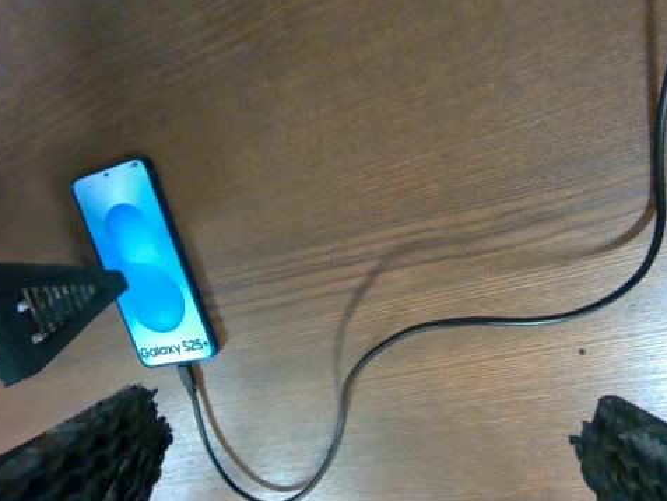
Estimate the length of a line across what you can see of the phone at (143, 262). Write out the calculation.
Physical size ≈ 15.7 cm
Opposite edges: (109, 166), (180, 362)
Apparent size = √((180 − 109)² + (362 − 166)²) = 208 px
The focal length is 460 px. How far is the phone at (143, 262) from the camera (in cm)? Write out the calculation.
Depth = focal length × physical size / apparent size = 460 × 15.7 / 208 = 34.7 cm
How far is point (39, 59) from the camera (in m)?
0.333
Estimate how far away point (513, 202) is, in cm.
27.4
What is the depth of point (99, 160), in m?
0.340
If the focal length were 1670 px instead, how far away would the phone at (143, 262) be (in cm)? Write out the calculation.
Depth = focal length × physical size / apparent size = 1670 × 15.7 / 208 = 126.1 cm
